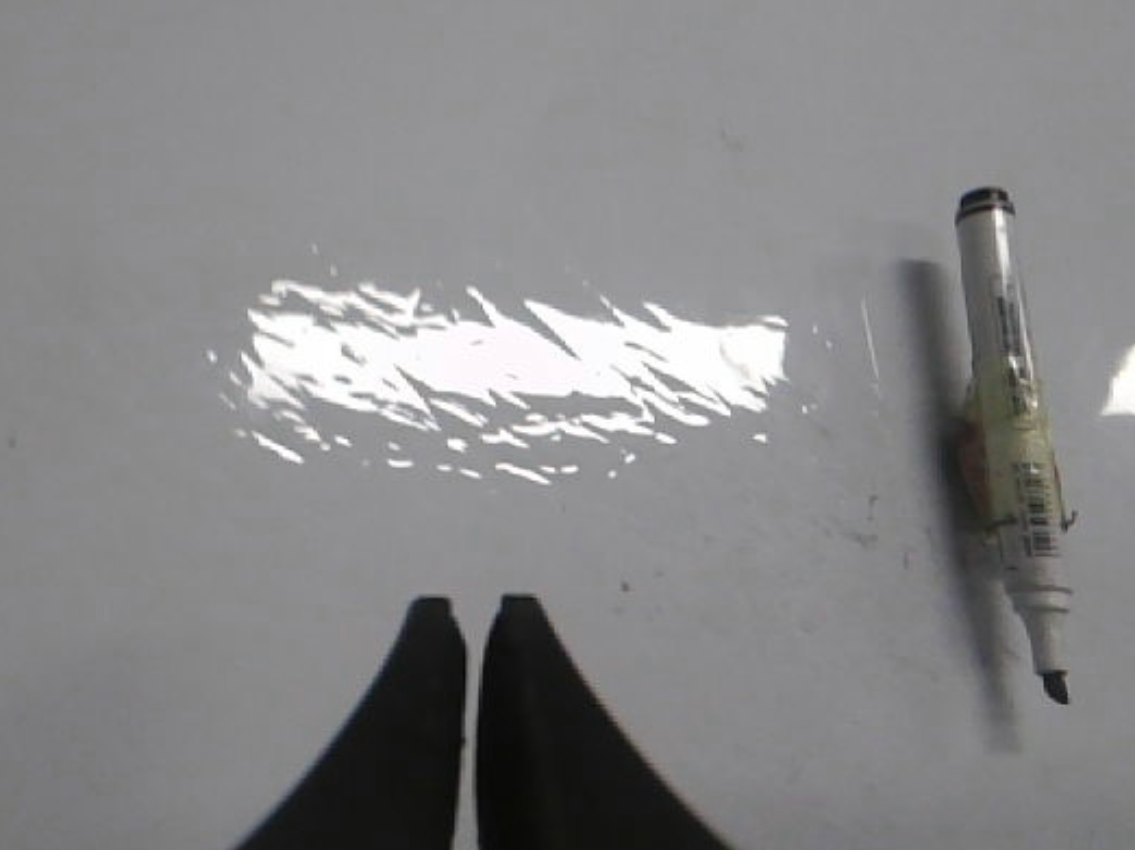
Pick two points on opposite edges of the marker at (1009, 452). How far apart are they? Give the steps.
Actual span ≈ 13.6 cm
Endpoints: (962, 196), (1055, 701)
Apparent span = √((1055 - 962)² + (701 - 196)²) = 513 px
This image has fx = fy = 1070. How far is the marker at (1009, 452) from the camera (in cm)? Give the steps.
Depth = focal length · actual span / apparent span = 1070 · 13.6 / 513 = 28.4 cm
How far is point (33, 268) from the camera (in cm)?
24.8
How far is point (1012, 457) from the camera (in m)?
0.27
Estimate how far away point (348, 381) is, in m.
0.26
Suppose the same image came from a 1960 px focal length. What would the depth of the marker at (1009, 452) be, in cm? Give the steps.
Depth = focal length · actual span / apparent span = 1960 · 13.6 / 513 = 52.0 cm
